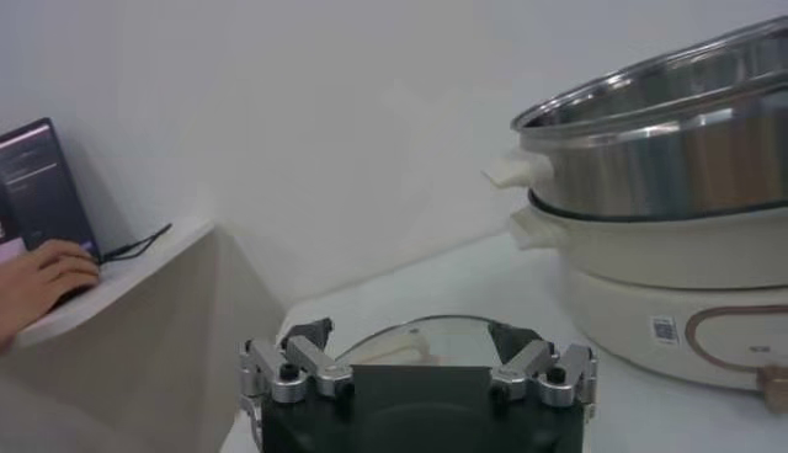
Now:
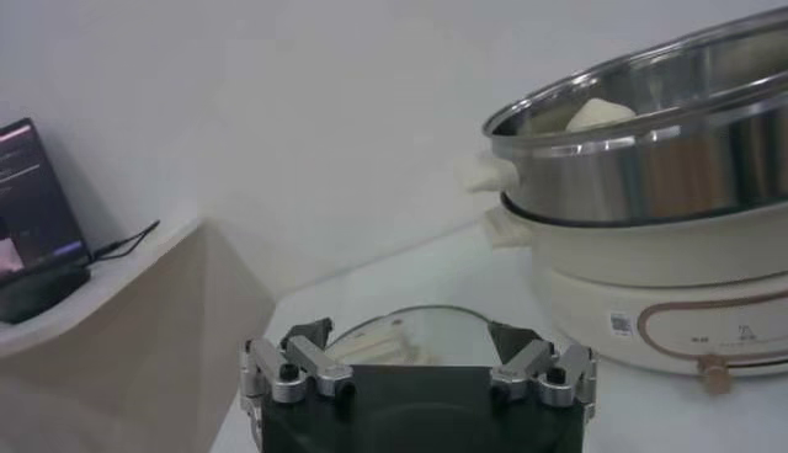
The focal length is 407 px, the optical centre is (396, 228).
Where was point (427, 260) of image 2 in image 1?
[445, 269]
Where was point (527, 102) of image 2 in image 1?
[557, 102]
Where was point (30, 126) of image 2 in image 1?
[48, 125]
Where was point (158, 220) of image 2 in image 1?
[169, 224]
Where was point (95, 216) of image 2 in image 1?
[108, 217]
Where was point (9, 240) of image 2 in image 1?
[20, 240]
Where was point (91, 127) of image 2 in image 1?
[109, 128]
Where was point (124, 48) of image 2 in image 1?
[145, 49]
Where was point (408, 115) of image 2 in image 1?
[427, 119]
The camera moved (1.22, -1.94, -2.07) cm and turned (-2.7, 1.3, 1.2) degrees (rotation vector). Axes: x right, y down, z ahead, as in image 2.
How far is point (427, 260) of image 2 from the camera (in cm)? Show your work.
In image 1: (445, 269)
Lens distortion: small
Without the rotation = (445, 269) rotated by (2.7, -1.3, -1.2) degrees = (436, 249)
Parallax in y = 249 - 260 = -11 px
Pixels from centre = 249 - 228 = 21 px
Depth = (focal length × move down - pixels from centre × move ahead) / parallax = (407 × (-1.94) - 21 × (-2.07)) / (-11) = (-789.58 - (-43.47)) / (-11) = -746.11 / (-11) = 67.8 cm
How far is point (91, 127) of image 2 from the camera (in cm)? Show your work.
In image 1: (109, 128)
Lens distortion: small
Without the rotation = (109, 128) rotated by (2.7, -1.3, -1.2) degrees = (89, 112)
Parallax in y = 112 - 127 = -15 px
Pixels from centre = 112 - 228 = -116 px
Depth = (focal length × move down - pixels from centre × move ahead) / parallax = (407 × (-1.94) - (-116) × (-2.07)) / (-15) = (-789.58 - 240.12) / (-15) = -1029.7 / (-15) = 68.6 cm
